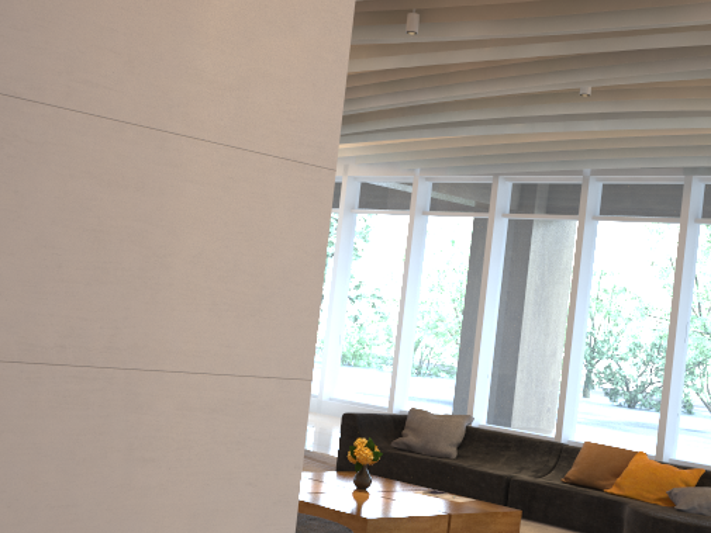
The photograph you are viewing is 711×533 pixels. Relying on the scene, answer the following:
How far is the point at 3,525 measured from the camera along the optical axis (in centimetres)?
295

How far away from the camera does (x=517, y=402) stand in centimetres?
1610

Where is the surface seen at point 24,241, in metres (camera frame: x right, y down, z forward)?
(-0.79, -0.06, 2.95)

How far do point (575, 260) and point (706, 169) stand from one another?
198 centimetres

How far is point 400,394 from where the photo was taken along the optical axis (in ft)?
56.8

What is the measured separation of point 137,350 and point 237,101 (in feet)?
2.43

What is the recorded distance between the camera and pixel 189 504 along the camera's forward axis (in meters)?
3.36

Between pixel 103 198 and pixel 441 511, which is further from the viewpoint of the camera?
pixel 441 511

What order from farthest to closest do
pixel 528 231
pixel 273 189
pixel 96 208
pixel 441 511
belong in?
pixel 528 231, pixel 441 511, pixel 273 189, pixel 96 208

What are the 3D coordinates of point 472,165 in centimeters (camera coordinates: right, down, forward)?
(153, -133, 1656)

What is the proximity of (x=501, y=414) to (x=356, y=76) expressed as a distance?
5935 mm

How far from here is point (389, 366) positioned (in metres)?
17.7

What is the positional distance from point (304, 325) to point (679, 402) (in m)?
11.7

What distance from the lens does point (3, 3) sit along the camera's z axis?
2.88 metres

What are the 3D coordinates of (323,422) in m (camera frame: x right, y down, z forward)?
(-0.44, 2.10, 16.72)

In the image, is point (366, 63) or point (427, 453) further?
point (427, 453)

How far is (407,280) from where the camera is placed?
681 inches

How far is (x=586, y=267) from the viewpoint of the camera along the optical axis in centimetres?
1551

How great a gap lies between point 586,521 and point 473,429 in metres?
1.91

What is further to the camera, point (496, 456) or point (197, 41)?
point (496, 456)

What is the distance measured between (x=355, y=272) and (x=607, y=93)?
774 cm

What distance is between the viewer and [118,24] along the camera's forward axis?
312cm

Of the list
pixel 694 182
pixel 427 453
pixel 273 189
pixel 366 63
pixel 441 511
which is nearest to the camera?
pixel 273 189
